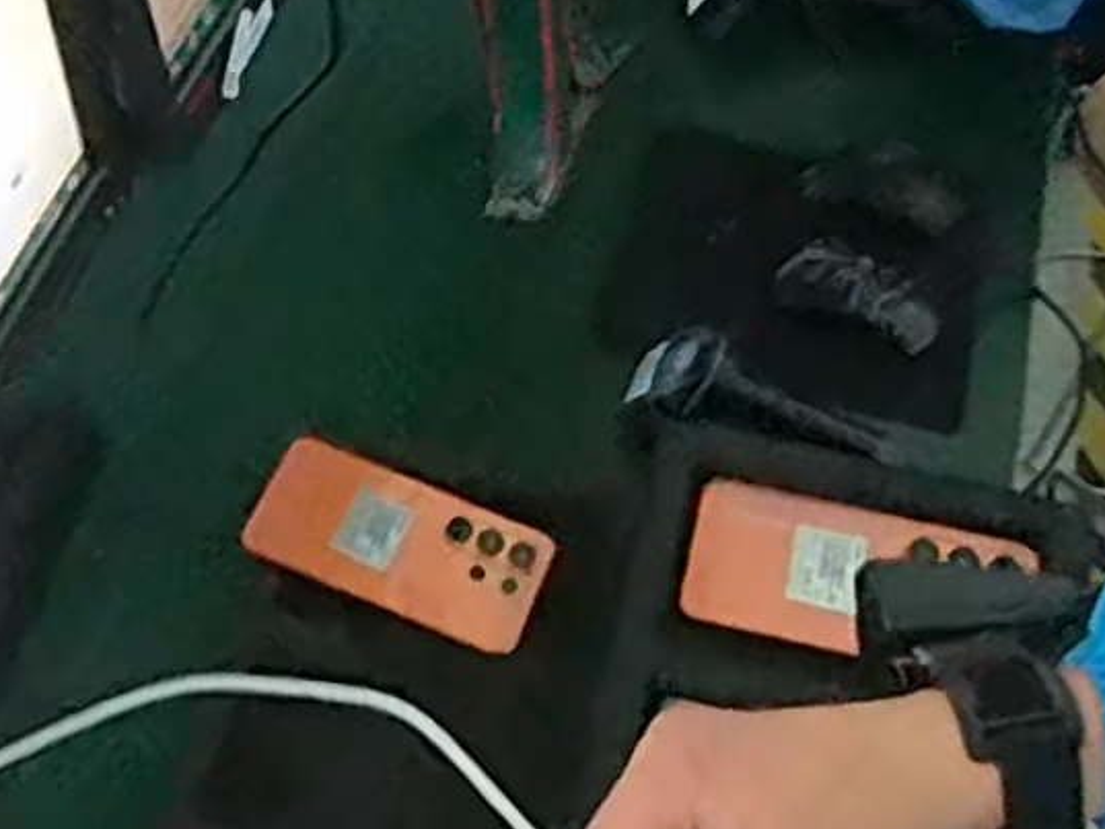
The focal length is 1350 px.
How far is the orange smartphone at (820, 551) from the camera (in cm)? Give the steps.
Opposite edges: (698, 495), (1039, 570)
Physical size across the view ≈ 17.7 cm
Size in the image = sqrt((1039 - 698)^2 + (570 - 495)^2) = 349 px
Depth = focal length * physical size / size in the image = 1350 * 17.7 / 349 = 68.5 cm
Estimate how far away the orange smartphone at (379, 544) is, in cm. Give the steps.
Opposite edges: (265, 489), (537, 602)
Physical size across the view ≈ 17.9 cm
Size in the image = sqrt((537 - 265)^2 + (602 - 489)^2) = 295 px
Depth = focal length * physical size / size in the image = 1350 * 17.9 / 295 = 81.9 cm
